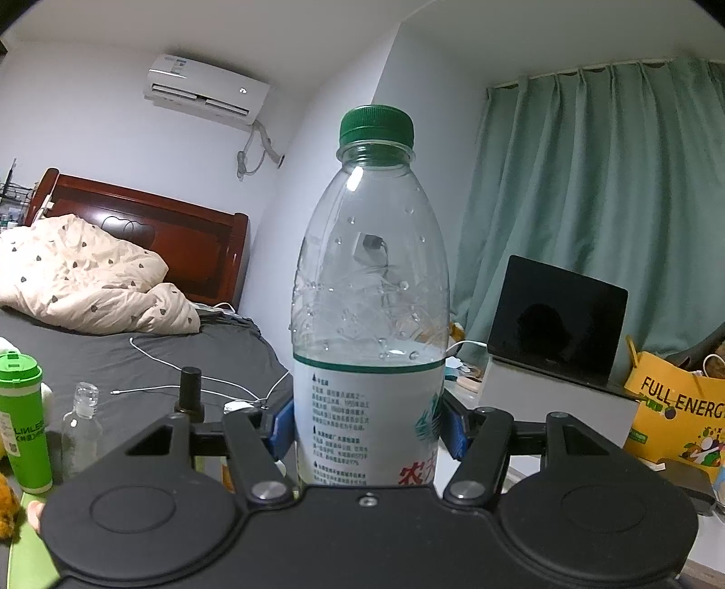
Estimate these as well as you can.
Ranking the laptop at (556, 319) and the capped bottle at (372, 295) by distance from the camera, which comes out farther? the laptop
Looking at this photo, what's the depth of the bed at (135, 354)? 83.7 cm
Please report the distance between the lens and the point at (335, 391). 10.6 cm
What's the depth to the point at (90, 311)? 79.8 cm
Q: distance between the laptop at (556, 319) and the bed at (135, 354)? 114.5 cm
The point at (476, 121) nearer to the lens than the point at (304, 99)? yes
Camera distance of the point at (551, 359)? 66.9 cm
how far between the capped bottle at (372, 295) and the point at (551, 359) 70.2 cm
